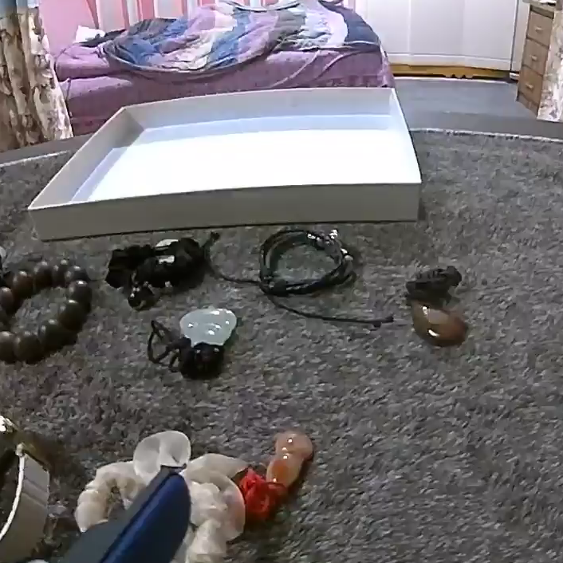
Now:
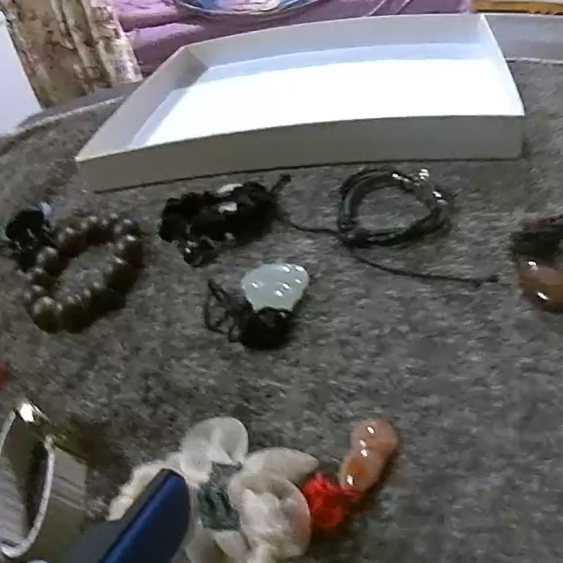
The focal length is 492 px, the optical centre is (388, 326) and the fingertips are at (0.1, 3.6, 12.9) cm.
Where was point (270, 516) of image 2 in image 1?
[213, 498]
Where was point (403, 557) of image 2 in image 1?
[321, 538]
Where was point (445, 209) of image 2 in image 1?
[351, 264]
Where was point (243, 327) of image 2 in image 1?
[182, 359]
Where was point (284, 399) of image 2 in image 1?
[218, 418]
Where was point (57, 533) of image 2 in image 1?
[24, 531]
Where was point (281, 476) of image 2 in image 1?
[219, 472]
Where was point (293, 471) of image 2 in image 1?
[229, 470]
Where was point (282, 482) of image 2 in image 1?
[221, 476]
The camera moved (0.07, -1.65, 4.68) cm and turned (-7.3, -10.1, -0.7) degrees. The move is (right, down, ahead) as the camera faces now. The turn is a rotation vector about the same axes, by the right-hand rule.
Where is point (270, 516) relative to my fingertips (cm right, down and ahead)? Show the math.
Same point in image 1: (213, 498)
Lens distortion: noticeable, but triangulation still works here
Corrected for the turn = (213, 498) rotated by (7.3, 10.1, 0.7) degrees = (309, 423)
Parallax in y = 423 − 516 = -93 px
Pixels from centre = 423 − 326 = 97 px
Depth = (focal length × move down − pixels from centre × move ahead) / parallax = (492 × (-1.65) − 97 × 4.68) / (-93) = (-811.8 − 453.96) / (-93) = -1265.76 / (-93) = 13.6 cm
Right of the camera ≈ -3.6 cm
Down from the camera ≈ 5.7 cm
From the fingertips = (right, down, depth) − fingertips = (-3.6, 5.7, 13.6) − (0.1, 3.6, 12.9) = (-3.7, 2.1, 0.7) cm
Between the fingers? no
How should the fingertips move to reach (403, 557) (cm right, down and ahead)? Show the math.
Same point in image 1: (321, 538)
Lens distortion: noticeable, but triangulation still works here
Corrected for the turn = (321, 538) rotated by (7.3, 10.1, 0.7) degrees = (407, 465)
Parallax in y = 465 − 557 = -92 px
Pixels from centre = 465 − 326 = 139 px
Depth = (focal length × move down − pixels from centre × move ahead) / parallax = (492 × (-1.65) − 139 × 4.68) / (-92) = (-811.8 − 650.52) / (-92) = -1462.32 / (-92) = 15.9 cm
Right of the camera ≈ 0.5 cm
Down from the camera ≈ 8.1 cm
From the fingertips = (right, down, depth) − fingertips = (0.5, 8.1, 15.9) − (0.1, 3.6, 12.9) = (0.4, 4.5, 3.0) cm
Between the fingers? no
